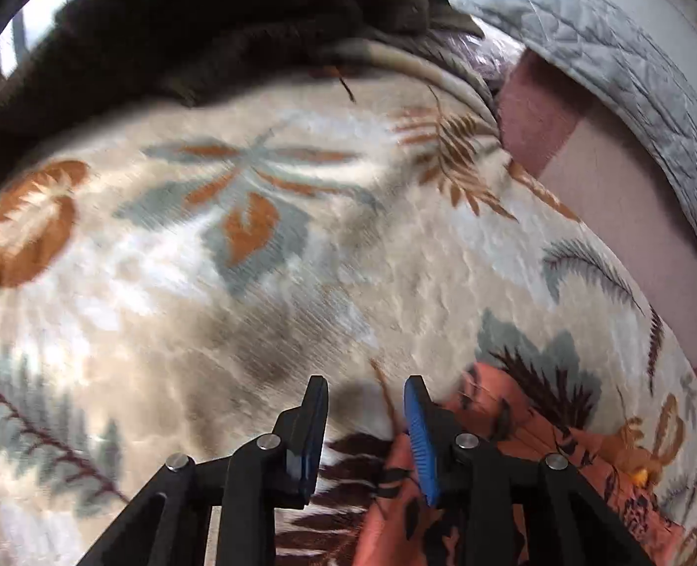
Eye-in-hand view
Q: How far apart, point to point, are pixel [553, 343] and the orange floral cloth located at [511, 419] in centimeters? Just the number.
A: 11.1
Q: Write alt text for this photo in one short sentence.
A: A black gripper reaches toward an orange patterned cloth on a soft beige blanket printed with leaves.
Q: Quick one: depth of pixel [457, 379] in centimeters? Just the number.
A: 16.0
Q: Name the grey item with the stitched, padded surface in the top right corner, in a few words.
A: A quilted grey cloth
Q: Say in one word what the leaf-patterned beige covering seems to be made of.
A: Fabric
